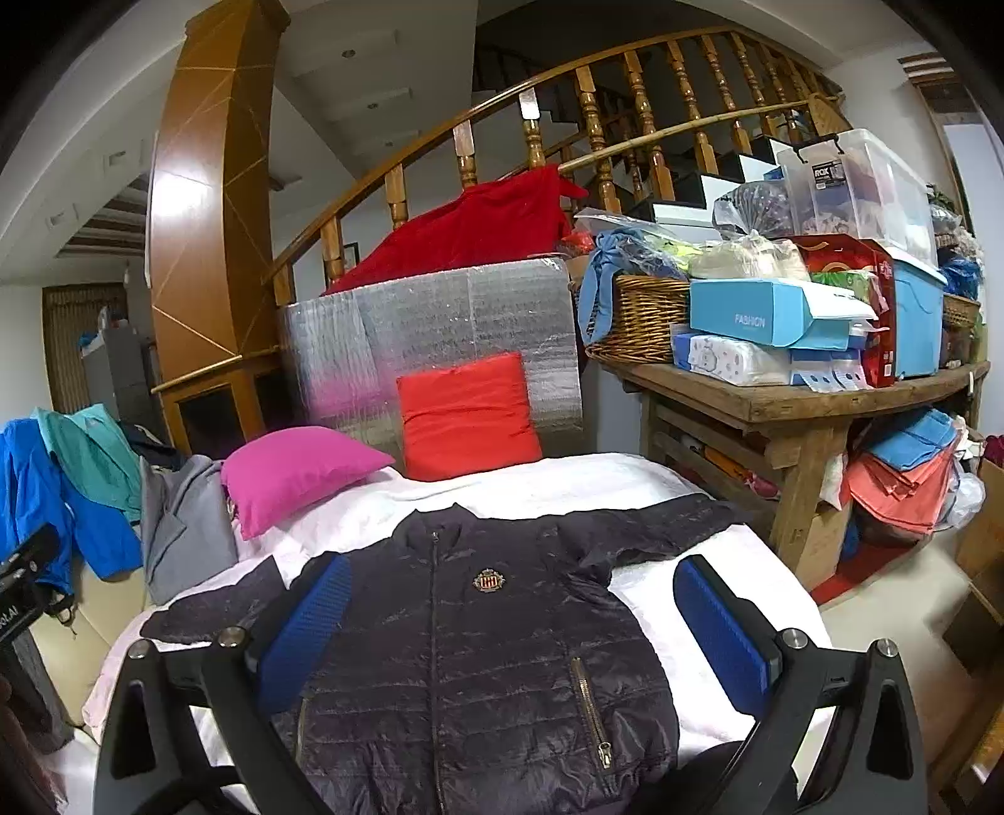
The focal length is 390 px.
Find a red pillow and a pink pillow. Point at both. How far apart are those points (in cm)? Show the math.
Red pillow: at (465, 417), depth ≈ 110.5 cm
Pink pillow: at (283, 471), depth ≈ 71.1 cm
Gap across the image ≈ 37.3 cm
Depth gap = 110.5 - 71.1 = 39.4 cm
Total distance = sqrt(gap across the image^2 + depth gap^2) = sqrt(37.3^2 + 39.4^2) = 54.3 cm
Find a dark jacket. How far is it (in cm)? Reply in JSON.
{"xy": [486, 678], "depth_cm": 36.9}
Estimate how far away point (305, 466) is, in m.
0.739
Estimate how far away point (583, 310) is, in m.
0.826
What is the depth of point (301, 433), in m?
0.852
